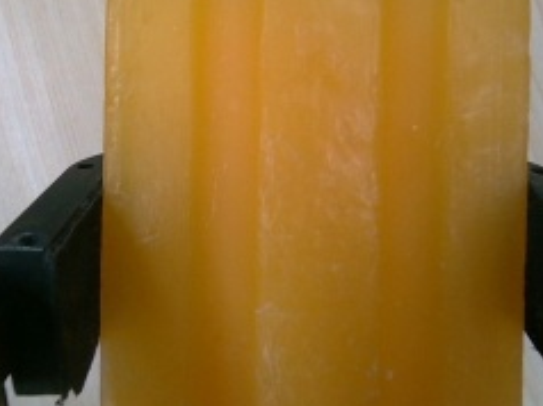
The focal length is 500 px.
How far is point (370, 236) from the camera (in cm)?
7.4
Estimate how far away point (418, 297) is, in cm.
7.4
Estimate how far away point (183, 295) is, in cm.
7.5
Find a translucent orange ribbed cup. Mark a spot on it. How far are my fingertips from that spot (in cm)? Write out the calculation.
Where the fingertips would meet: at (293, 172), depth ~ 11.2 cm
Translucent orange ribbed cup: at (315, 179), depth ~ 7.3 cm
Forward = object depth - fingertip depth = 7.3 - 11.2 = -3.9 cm
Right of the fingertips ~ 0.0 cm
Down from the fingertips ~ -0.1 cm
Total distance = sqrt(forward**2 + right**2 + down**2) = sqrt((-3.9)**2 + 0.0**2 + (-0.1)**2) = 3.9 cm
